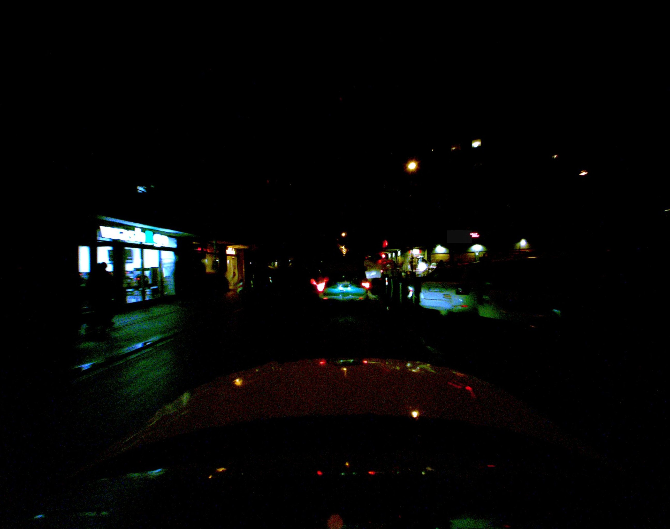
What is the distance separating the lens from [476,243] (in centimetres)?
3158

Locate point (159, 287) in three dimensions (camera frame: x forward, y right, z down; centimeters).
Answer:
(1086, -779, 104)

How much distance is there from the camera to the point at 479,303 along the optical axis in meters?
4.32

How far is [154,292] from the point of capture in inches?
414

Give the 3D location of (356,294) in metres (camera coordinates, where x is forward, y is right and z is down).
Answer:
(8.76, 0.59, 1.09)

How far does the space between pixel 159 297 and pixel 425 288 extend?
35.2ft

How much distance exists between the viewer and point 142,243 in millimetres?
9653

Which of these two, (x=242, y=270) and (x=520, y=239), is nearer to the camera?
(x=242, y=270)

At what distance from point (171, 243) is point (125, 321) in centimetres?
580

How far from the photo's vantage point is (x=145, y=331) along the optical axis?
19.8 ft

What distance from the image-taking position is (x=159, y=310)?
8916 millimetres

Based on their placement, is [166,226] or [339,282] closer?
[339,282]

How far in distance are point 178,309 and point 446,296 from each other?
9135 millimetres

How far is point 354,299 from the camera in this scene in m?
8.80

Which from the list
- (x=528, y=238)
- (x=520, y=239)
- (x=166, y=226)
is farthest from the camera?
(x=528, y=238)

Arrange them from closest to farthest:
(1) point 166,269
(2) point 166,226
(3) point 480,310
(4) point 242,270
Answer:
1. (3) point 480,310
2. (2) point 166,226
3. (1) point 166,269
4. (4) point 242,270

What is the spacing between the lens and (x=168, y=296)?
11.4 metres

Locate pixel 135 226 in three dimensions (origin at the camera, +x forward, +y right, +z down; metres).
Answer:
(9.02, -7.35, -1.29)

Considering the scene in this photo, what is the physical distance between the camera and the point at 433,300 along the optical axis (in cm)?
661

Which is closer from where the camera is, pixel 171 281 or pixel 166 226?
pixel 166 226

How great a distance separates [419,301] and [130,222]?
9.67 m

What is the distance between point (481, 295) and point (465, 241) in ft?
95.8

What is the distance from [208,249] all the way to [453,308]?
536 inches
